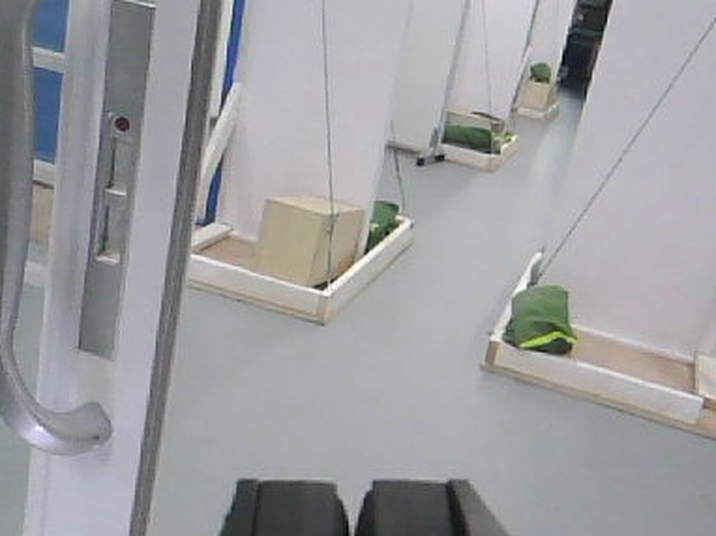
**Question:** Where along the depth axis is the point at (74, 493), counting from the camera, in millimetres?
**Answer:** 633 millimetres.

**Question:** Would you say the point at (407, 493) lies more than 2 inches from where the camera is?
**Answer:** Yes.

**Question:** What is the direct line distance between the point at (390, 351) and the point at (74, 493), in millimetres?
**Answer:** 2171 millimetres.

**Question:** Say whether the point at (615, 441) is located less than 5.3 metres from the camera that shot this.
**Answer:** Yes.

